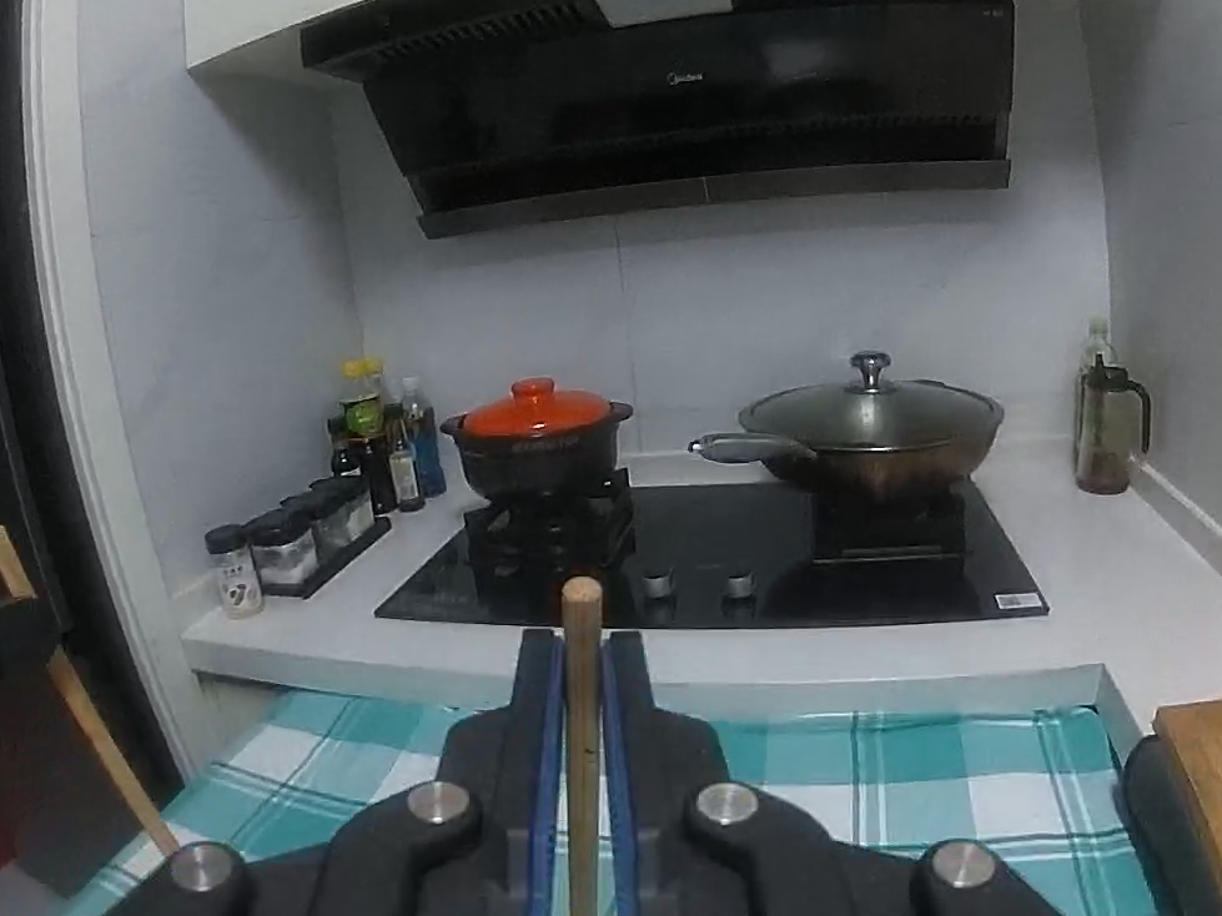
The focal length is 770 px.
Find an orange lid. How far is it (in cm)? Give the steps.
Pixel: (537, 408)
Edges: (466, 417), (600, 397)
Span in the image = sqrt((600 - 466)^2 + (417 - 397)^2) = 135 px
Physical span ≈ 17.7 cm
Depth = focal length * physical span / span in the image = 770 * 17.7 / 135 = 101.0 cm
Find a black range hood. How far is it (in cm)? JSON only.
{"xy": [779, 53], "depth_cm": 85.6}
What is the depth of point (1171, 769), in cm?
39.6
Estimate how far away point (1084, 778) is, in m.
0.50
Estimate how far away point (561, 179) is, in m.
1.06
